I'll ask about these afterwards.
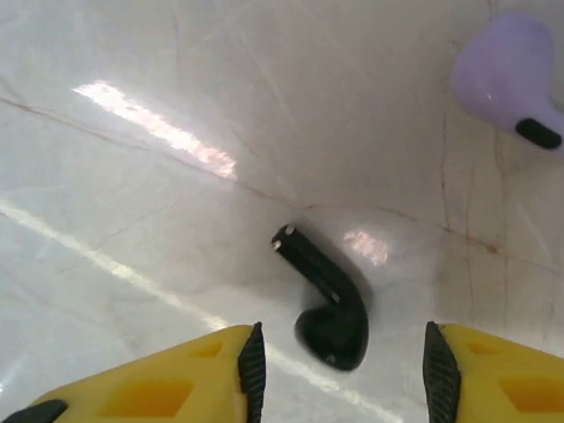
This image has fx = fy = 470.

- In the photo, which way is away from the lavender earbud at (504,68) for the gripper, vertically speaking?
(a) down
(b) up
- (a)
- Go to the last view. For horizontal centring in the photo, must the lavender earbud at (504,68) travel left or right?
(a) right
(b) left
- (b)
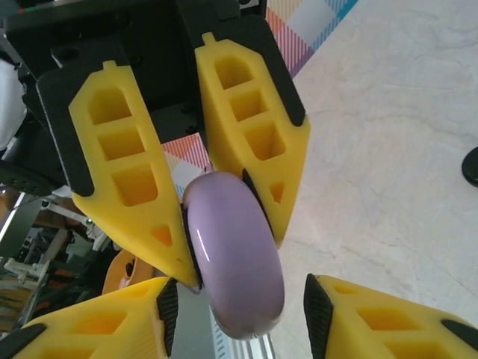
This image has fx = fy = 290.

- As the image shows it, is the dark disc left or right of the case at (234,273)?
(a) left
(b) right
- (b)
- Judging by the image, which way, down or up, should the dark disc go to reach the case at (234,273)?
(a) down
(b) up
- (a)
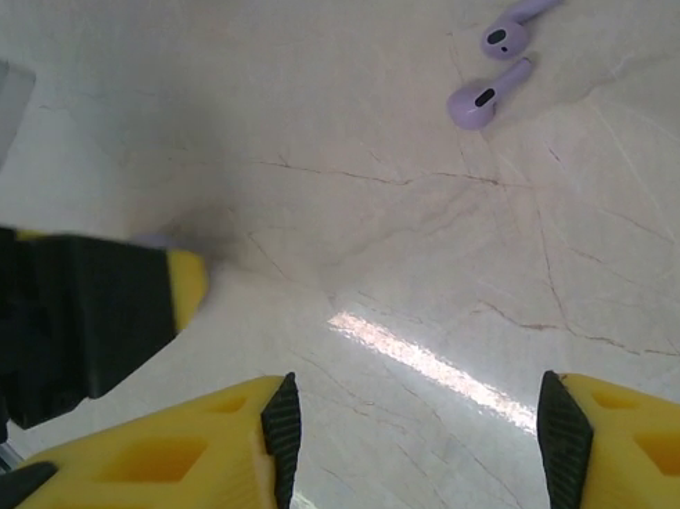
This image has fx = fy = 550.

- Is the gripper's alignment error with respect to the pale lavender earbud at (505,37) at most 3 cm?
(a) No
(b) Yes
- (a)
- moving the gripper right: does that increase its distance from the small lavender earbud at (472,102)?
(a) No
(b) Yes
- (a)
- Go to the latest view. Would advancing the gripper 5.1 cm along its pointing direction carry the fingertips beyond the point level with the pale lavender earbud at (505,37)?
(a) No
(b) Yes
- (a)
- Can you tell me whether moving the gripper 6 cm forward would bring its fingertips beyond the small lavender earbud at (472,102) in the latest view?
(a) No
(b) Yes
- (a)
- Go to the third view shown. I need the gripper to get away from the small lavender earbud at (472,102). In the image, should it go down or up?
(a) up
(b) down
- (b)
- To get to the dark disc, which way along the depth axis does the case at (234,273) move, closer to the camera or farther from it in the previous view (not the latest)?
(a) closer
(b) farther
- (b)
